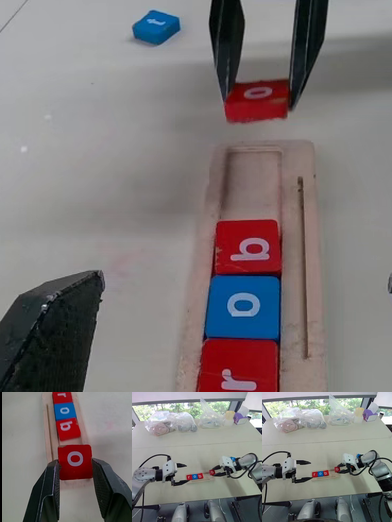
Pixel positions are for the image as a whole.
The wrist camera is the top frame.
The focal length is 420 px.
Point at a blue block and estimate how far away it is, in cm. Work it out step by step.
Position in the image: (157, 26)
Edge pixels: (137, 21), (174, 33)
Size in pixels = √((174 − 137)² + (33 − 21)²) = 39 px
Actual size ≈ 3.2 cm
Distance = focal length × actual size ÷ size in pixels = 420 × 3.2 ÷ 39 = 34.5 cm
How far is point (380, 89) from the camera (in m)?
0.275
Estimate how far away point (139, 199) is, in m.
0.234
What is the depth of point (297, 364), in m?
0.165
